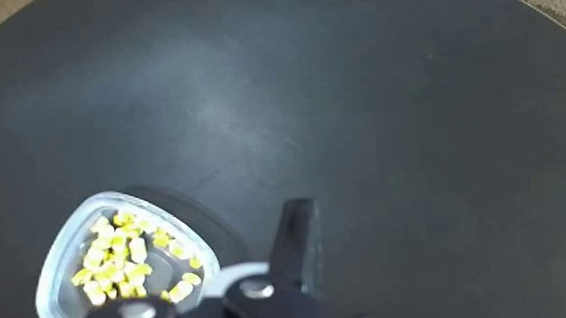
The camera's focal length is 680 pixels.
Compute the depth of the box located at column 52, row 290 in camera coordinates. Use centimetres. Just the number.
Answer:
78.6
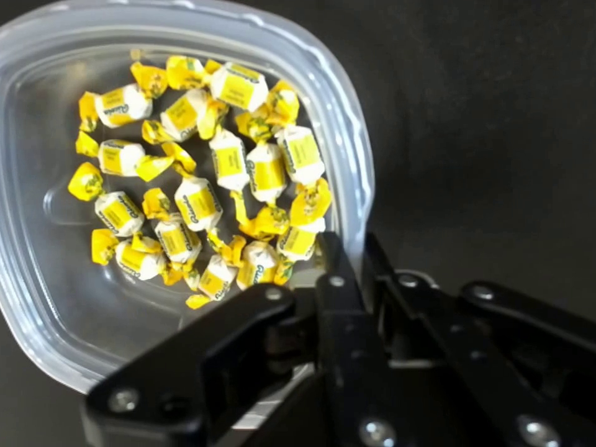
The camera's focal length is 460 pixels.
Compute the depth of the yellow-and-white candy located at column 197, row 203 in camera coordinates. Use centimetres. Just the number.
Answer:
19.9
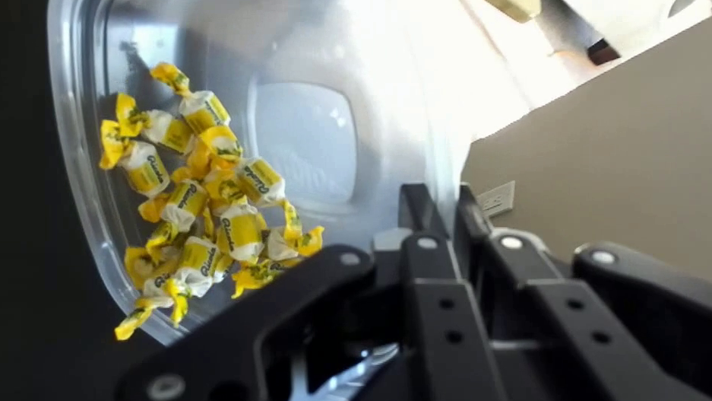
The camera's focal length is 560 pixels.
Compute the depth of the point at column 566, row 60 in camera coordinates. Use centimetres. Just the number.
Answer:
235.9
